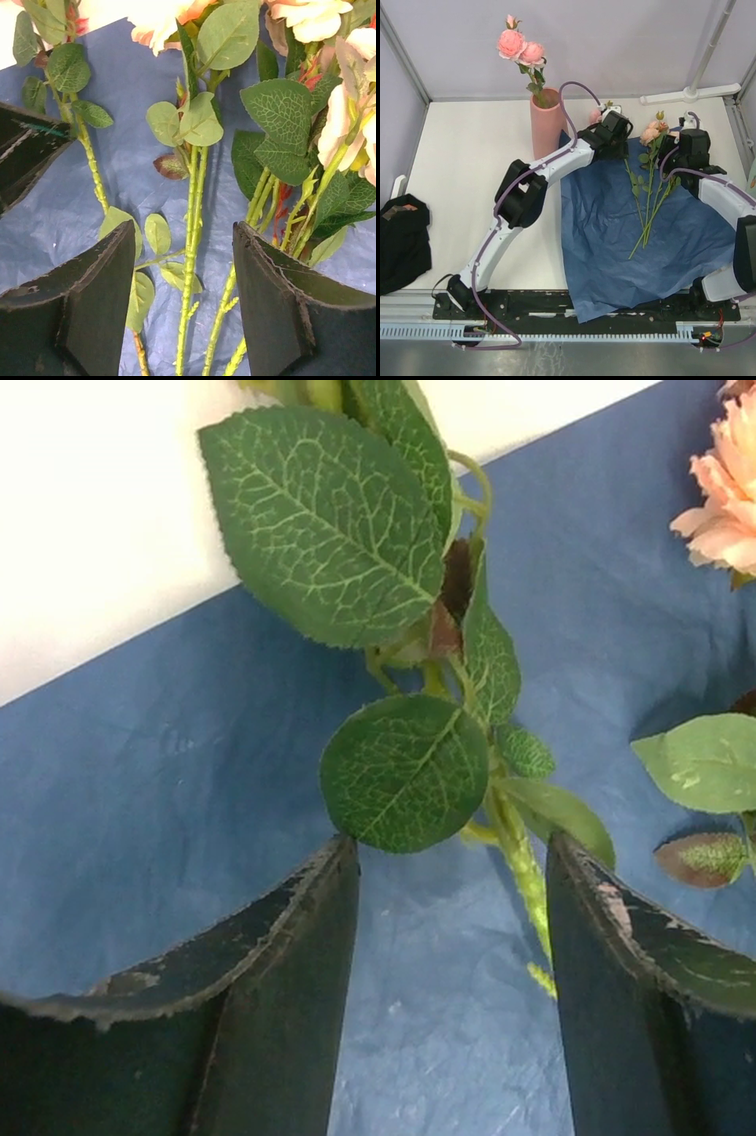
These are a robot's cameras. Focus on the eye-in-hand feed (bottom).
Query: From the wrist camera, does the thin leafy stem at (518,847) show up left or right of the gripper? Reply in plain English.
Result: Pretty sure it's right.
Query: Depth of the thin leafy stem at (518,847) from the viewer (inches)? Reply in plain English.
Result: I'd say 6.5 inches.
